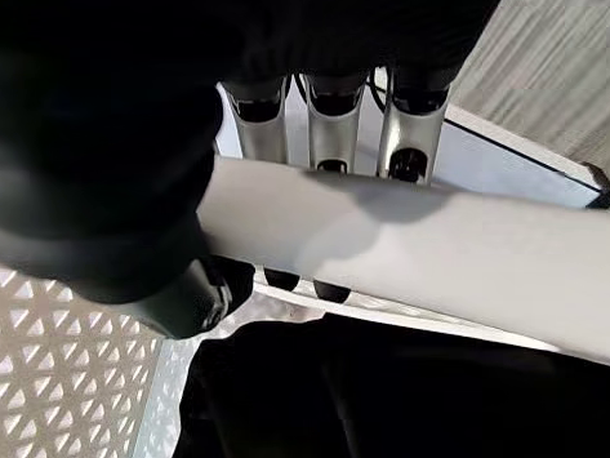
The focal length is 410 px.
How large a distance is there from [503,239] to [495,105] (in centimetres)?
81.1

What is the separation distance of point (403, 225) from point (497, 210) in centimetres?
2.2

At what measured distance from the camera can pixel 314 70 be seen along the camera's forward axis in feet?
0.298

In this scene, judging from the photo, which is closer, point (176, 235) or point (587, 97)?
point (176, 235)

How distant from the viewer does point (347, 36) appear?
75mm

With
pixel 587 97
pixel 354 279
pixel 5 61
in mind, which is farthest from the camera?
pixel 587 97

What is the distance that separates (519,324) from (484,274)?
0.60 inches

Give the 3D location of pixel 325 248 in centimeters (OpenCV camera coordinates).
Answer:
(0.5, 0.5, 9.5)

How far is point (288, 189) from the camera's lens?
0.099 metres

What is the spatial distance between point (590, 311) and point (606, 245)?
0.045 ft

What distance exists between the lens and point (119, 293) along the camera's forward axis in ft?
0.236

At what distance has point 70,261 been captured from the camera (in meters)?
0.061

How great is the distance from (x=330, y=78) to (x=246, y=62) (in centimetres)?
5.4

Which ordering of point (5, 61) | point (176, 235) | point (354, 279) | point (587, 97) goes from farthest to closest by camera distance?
point (587, 97), point (354, 279), point (176, 235), point (5, 61)

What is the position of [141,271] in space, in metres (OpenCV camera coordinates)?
(-0.028, 0.007, 0.069)

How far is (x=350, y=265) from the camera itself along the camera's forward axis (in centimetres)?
9.5

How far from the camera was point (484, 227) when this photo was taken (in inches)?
3.54

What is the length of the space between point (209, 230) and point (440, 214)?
0.055 metres

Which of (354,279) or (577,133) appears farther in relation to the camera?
(577,133)

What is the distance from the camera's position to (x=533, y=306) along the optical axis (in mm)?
85

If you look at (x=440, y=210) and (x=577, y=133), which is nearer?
(x=440, y=210)

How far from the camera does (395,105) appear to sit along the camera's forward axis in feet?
0.397

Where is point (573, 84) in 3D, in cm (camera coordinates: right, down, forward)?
(48.5, -26.0, 76.3)
